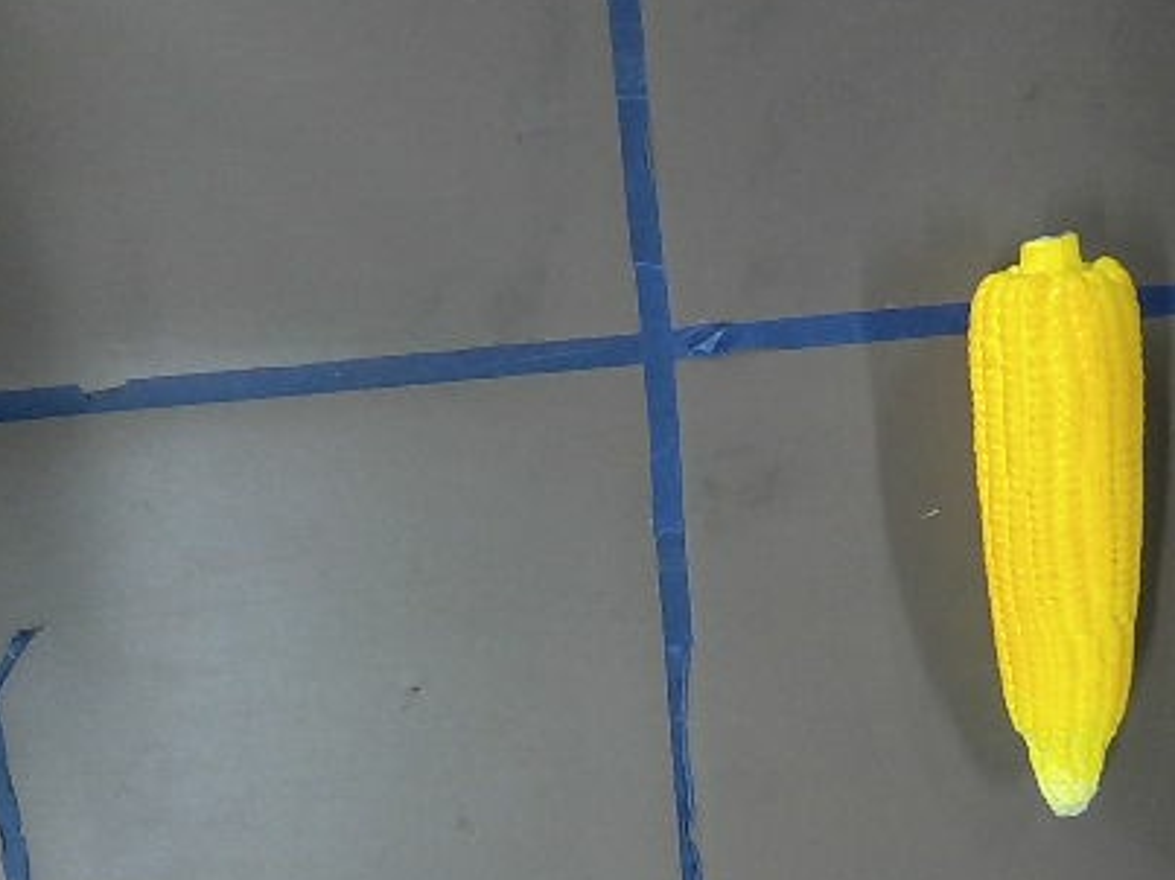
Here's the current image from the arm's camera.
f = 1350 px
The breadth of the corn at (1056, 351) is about 4.7 cm.
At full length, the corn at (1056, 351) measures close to 18.5 cm.
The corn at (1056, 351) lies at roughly 39.6 cm from the camera.
